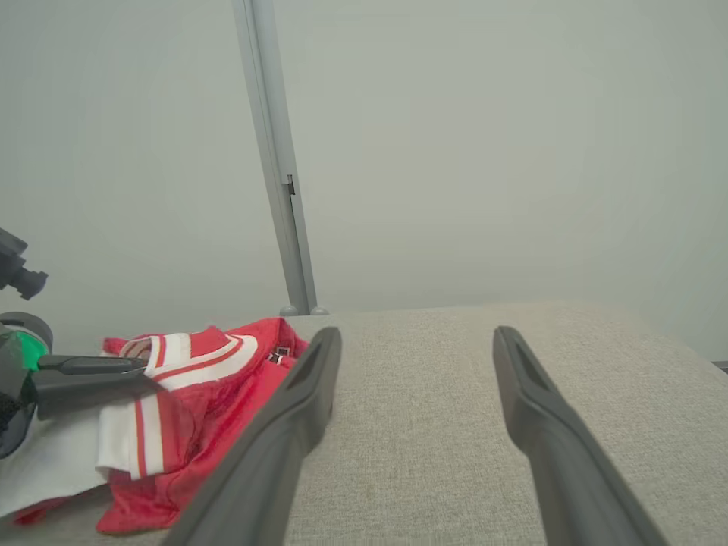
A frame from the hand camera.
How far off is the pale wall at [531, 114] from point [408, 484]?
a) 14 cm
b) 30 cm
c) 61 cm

c

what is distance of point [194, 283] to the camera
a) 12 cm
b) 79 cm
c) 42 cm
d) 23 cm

b

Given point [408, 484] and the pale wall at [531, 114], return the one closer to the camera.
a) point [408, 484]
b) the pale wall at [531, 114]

a

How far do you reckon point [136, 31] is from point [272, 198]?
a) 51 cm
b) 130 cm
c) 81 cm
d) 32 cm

d

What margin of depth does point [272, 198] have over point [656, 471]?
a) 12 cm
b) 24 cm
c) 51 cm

c

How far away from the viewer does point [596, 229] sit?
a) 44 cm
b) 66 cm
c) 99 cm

b

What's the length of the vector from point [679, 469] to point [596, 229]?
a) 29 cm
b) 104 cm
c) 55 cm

c

